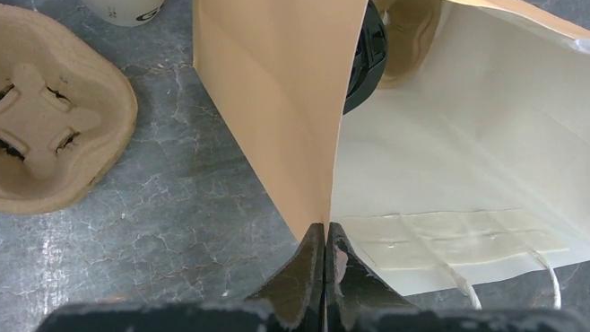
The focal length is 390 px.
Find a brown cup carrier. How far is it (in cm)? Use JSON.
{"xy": [40, 101], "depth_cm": 25.1}
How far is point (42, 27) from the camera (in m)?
0.220
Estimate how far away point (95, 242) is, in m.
0.294
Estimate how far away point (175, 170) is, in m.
0.321
